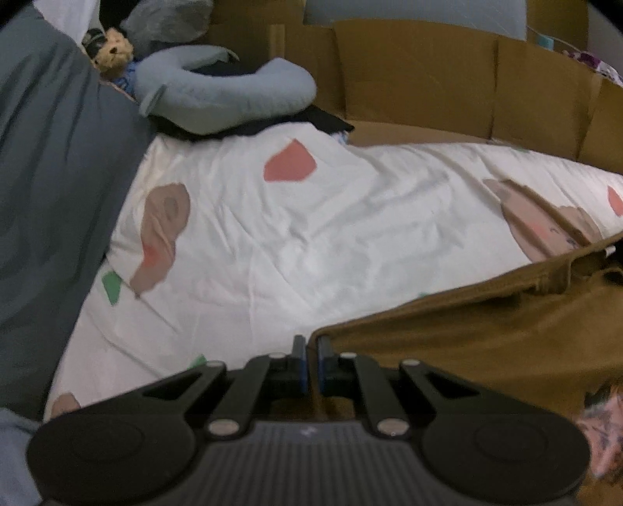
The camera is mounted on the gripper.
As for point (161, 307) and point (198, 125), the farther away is point (198, 125).
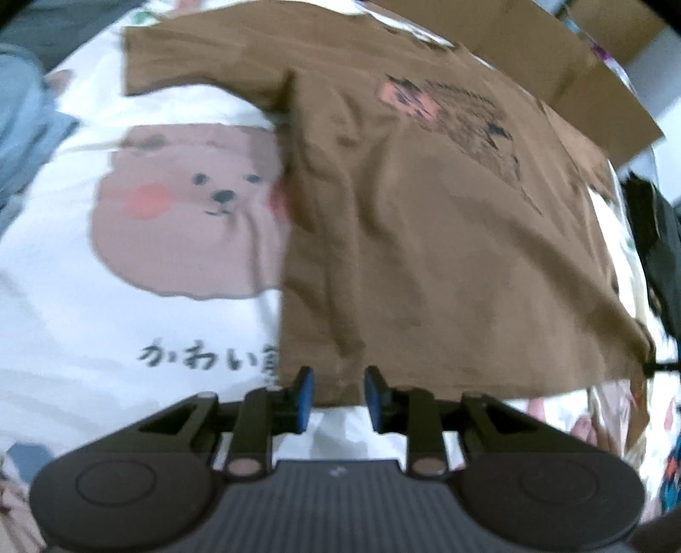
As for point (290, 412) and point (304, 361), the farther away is point (304, 361).
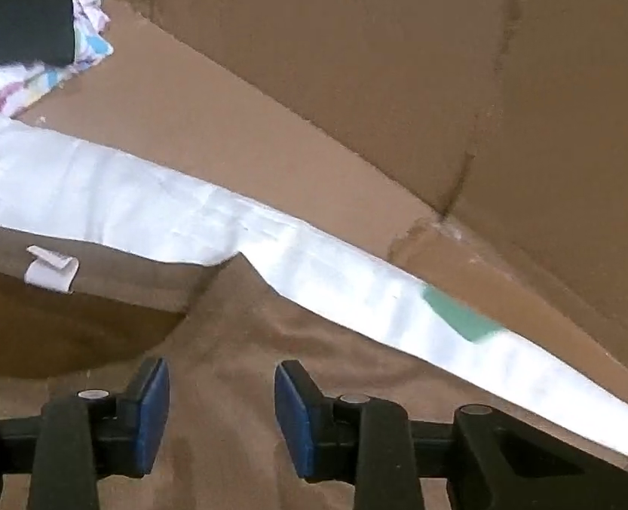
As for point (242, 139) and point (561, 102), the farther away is point (242, 139).
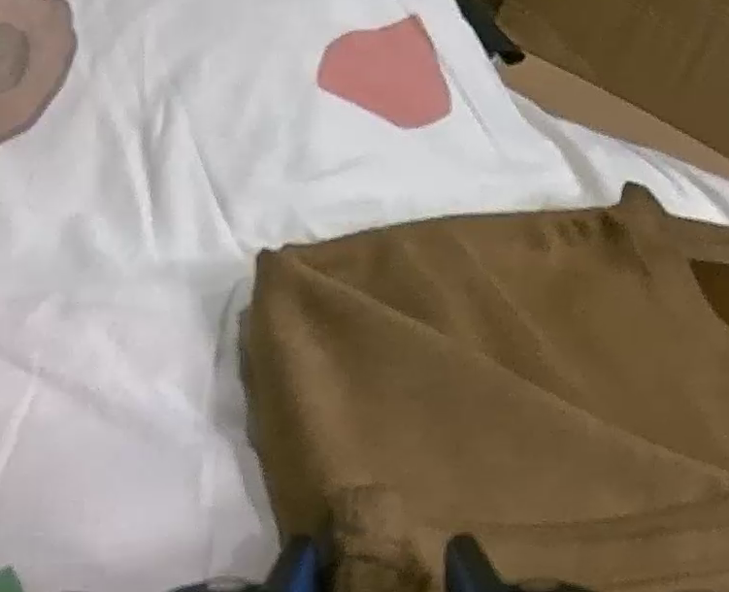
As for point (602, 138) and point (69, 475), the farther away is point (602, 138).
